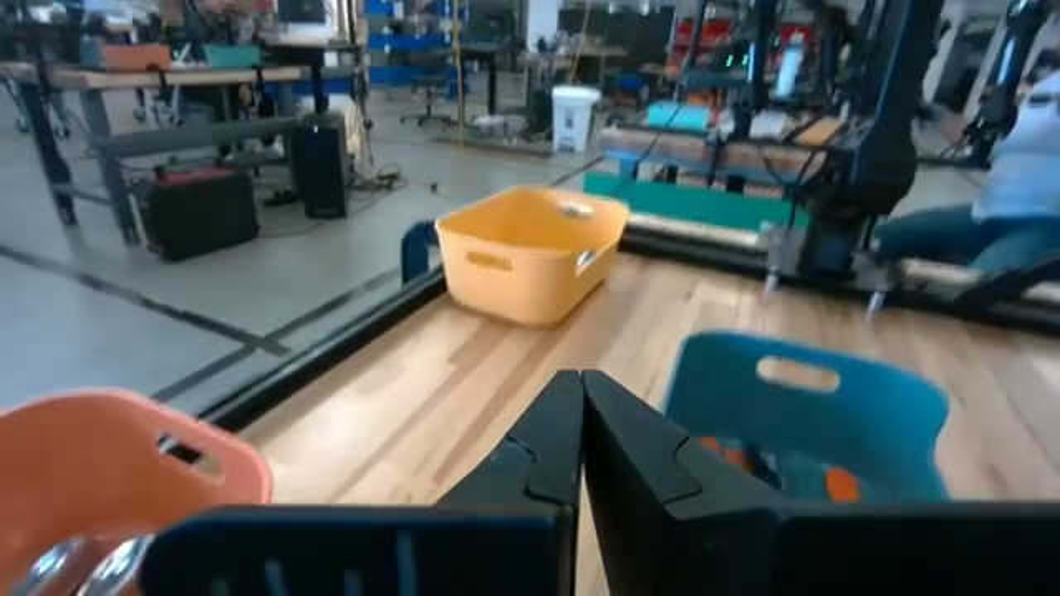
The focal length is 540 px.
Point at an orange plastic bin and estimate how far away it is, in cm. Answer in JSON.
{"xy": [93, 482], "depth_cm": 25.5}
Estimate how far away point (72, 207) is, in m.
3.083
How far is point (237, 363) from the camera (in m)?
1.906
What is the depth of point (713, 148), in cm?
153.9
